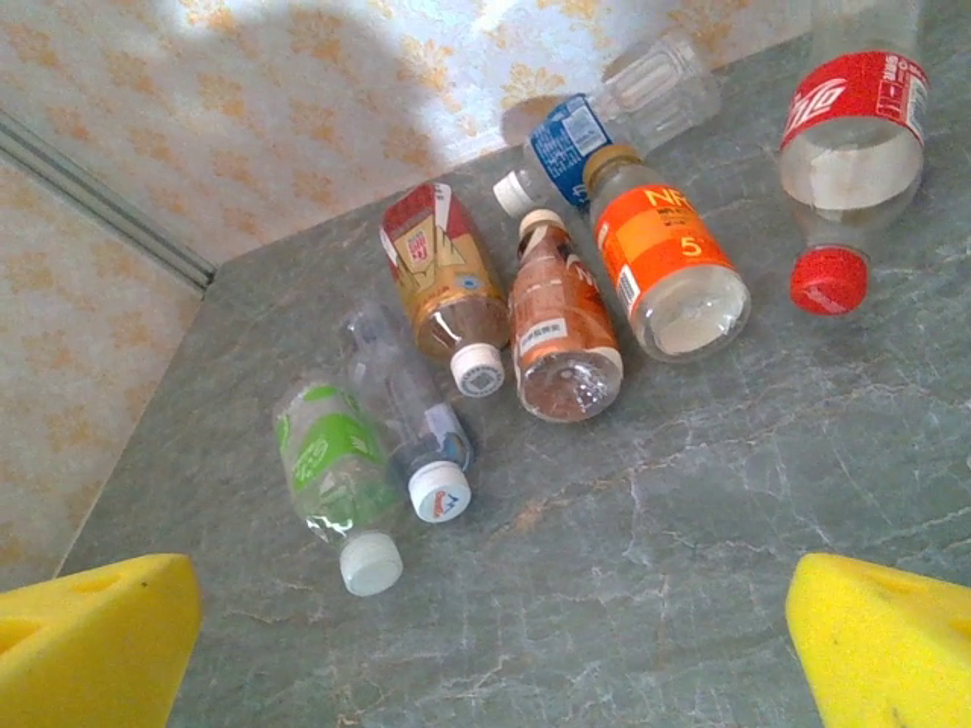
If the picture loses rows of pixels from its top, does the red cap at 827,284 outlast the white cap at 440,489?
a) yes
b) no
b)
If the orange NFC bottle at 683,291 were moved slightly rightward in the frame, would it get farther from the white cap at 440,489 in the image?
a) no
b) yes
b)
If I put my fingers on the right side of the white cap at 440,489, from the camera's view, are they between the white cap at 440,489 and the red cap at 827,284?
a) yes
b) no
a)
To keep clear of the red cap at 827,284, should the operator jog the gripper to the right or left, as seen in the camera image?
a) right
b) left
b)
